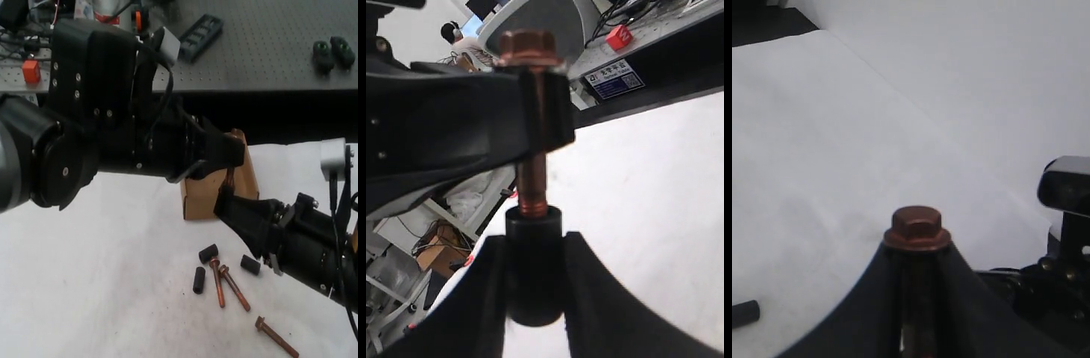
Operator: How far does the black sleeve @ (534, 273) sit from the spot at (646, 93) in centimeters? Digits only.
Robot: 59.4
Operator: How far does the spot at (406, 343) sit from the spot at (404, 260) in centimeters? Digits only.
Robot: 324.5
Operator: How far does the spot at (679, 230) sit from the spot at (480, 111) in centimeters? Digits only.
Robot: 33.4
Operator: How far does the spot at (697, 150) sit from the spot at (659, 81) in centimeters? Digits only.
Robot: 23.7
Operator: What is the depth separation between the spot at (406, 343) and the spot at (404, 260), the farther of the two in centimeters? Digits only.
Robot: 297.0
